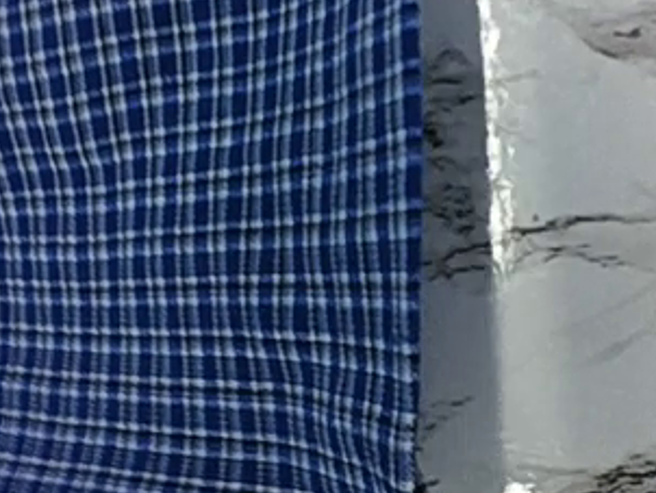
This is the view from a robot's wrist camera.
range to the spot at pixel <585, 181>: 12.9 centimetres
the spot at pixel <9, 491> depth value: 17.4 centimetres
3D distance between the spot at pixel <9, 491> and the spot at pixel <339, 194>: 11.6 centimetres
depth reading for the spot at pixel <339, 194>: 14.0 centimetres
